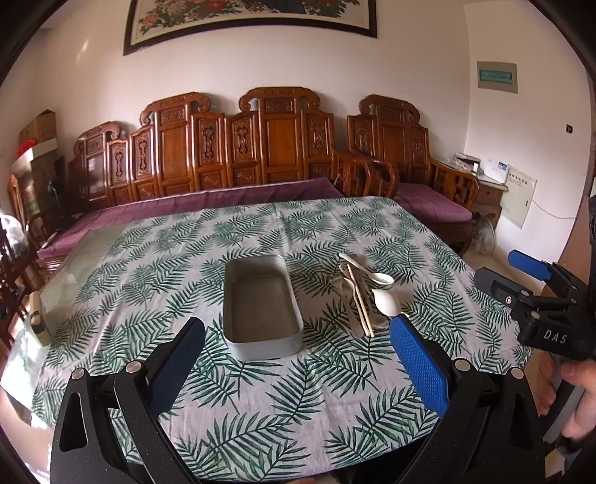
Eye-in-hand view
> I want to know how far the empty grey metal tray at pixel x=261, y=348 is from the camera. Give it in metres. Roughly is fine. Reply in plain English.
Measured from the camera, the empty grey metal tray at pixel x=261, y=348 is 0.31 m away.
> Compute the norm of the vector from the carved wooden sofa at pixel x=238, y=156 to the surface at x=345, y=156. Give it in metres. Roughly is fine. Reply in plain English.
The actual distance between the carved wooden sofa at pixel x=238, y=156 and the surface at x=345, y=156 is close to 0.66 m.
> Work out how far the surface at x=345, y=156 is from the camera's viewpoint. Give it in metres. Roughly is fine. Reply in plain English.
The image puts the surface at x=345, y=156 at a depth of 1.17 m.
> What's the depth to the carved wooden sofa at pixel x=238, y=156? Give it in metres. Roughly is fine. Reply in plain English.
The camera's distance to the carved wooden sofa at pixel x=238, y=156 comes out to 1.33 m.
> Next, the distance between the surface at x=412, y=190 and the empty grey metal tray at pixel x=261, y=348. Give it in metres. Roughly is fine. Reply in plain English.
As the crow flies, the surface at x=412, y=190 to the empty grey metal tray at pixel x=261, y=348 is 1.43 m.
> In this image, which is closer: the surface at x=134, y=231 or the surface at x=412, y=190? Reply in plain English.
Between the surface at x=134, y=231 and the surface at x=412, y=190, the one more in the foreground is the surface at x=134, y=231.
